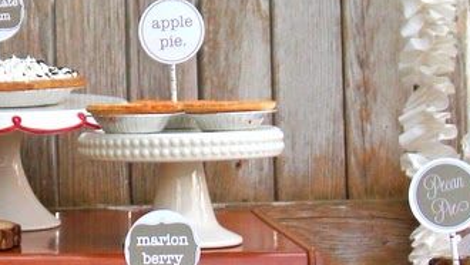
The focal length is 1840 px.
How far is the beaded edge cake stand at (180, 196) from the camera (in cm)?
259.6
